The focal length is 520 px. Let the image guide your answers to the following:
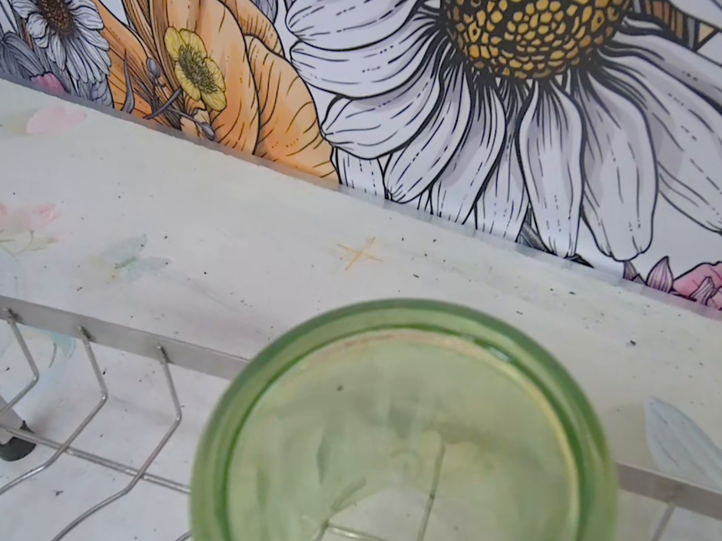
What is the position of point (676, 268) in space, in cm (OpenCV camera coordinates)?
(20.1, -0.1, 31.5)

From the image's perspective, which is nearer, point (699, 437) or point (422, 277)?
point (699, 437)

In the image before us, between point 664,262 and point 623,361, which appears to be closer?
point 623,361

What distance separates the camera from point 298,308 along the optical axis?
1.018ft

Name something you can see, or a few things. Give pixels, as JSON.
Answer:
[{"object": "green tumbler", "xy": [402, 508]}]

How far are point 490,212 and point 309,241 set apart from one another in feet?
0.426

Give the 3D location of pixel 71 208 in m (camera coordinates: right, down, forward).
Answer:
(-0.205, -0.038, 0.403)

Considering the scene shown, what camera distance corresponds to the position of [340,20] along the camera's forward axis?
0.366 meters

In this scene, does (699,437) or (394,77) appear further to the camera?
(394,77)

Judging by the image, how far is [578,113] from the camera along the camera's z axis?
305mm

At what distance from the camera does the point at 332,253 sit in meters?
0.347

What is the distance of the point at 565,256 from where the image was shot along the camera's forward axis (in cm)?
35.6

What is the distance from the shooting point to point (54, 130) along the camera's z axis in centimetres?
49.4

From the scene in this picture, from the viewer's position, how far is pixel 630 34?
0.271 metres

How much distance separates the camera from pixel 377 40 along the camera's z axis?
0.358 m

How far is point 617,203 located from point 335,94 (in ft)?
0.687

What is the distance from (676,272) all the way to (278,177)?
0.948 ft

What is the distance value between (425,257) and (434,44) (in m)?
0.120
